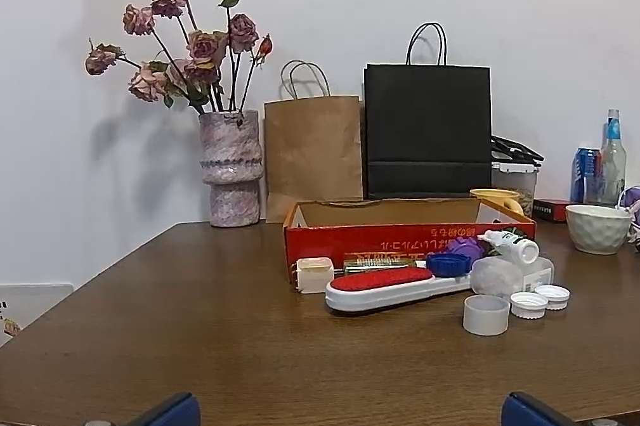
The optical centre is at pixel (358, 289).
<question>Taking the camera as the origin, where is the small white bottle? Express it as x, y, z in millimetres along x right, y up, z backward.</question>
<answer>178, 41, -515</answer>
